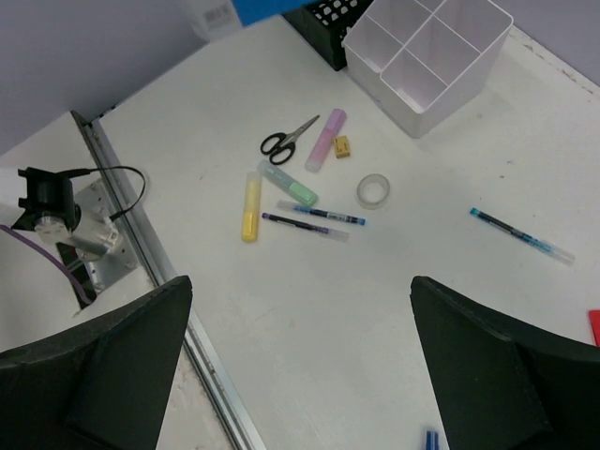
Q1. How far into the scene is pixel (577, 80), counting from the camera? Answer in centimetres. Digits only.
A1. 55.7

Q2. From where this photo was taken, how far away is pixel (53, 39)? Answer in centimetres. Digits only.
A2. 62.2

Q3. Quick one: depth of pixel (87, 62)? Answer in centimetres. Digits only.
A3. 67.7

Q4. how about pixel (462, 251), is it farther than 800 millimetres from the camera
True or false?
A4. False.

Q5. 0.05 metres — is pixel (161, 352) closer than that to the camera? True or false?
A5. False.

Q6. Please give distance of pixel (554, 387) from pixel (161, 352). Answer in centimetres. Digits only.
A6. 10.6

